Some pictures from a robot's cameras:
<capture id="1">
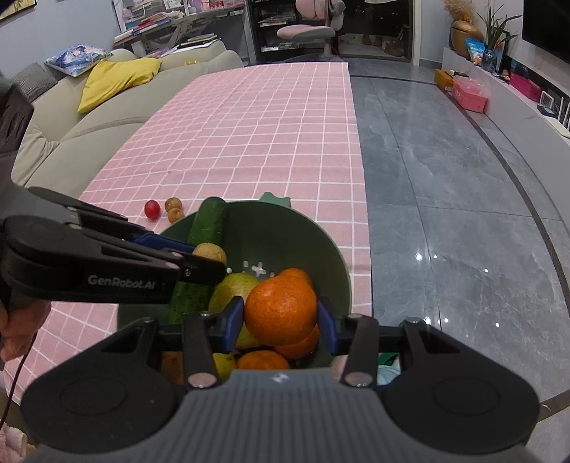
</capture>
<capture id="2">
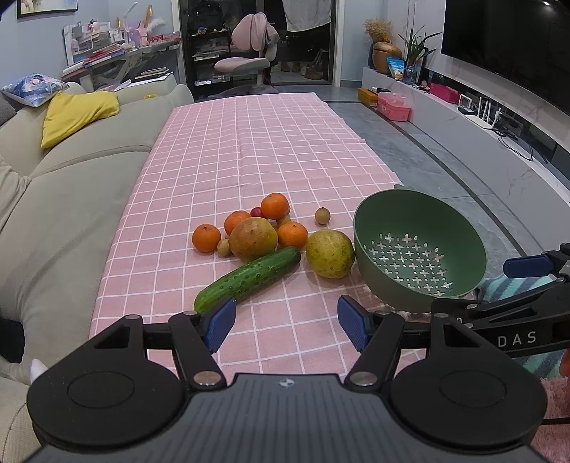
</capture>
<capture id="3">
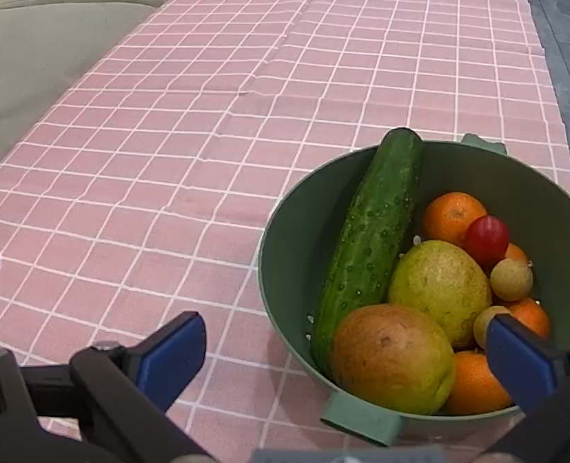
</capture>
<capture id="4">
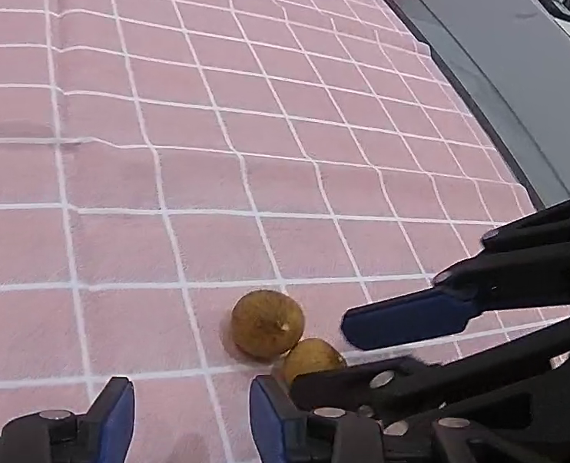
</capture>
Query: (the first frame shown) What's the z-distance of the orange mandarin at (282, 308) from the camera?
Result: 12.8 centimetres
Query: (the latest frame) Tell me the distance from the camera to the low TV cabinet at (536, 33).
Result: 155.7 centimetres
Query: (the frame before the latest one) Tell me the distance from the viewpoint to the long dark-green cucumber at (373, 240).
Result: 30.0 centimetres
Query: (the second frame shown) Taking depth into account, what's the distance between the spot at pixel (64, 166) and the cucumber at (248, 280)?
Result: 88.4 centimetres
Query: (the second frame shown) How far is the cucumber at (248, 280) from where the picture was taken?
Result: 32.4 centimetres
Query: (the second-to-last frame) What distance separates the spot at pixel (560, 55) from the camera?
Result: 138.1 centimetres
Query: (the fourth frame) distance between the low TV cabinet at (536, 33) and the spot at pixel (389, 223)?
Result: 154.8 centimetres
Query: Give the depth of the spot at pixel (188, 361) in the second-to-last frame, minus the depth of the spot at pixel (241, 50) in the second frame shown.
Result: -193.8 centimetres
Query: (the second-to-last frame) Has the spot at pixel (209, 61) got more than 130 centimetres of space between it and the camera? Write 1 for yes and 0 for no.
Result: 0
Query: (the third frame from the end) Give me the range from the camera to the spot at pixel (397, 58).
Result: 197.6 centimetres
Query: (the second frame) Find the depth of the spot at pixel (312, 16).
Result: 250.1 centimetres
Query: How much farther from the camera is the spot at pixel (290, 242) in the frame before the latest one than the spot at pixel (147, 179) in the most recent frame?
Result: 5.1 centimetres
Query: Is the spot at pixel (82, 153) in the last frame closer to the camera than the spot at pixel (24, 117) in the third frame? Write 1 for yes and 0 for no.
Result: 1
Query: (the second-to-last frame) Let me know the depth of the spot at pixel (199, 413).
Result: 30.3 centimetres
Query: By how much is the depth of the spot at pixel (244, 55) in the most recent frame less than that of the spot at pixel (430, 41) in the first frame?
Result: 145.6 centimetres
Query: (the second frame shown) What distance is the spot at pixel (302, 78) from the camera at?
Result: 309.0 centimetres
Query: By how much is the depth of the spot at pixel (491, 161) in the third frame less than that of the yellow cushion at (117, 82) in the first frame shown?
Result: 67.9 centimetres
